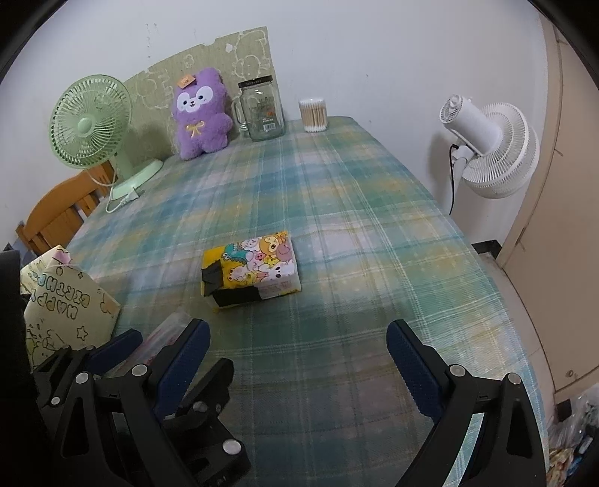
Q: Can you measure the surface at (252, 114) to the surface at (270, 220)?
A: approximately 30.8 cm
Q: how far past the surface at (280, 291) is the surface at (270, 220), depth-wise
A: approximately 7.3 cm
Q: Tell me the distance from the viewpoint to the surface at (462, 187).
A: approximately 68.7 cm
Q: Estimate the camera's range to the surface at (252, 114).
A: approximately 40.1 cm
Q: How long would a straight line from the surface at (462, 187) to the surface at (280, 291) be?
A: approximately 87.8 cm
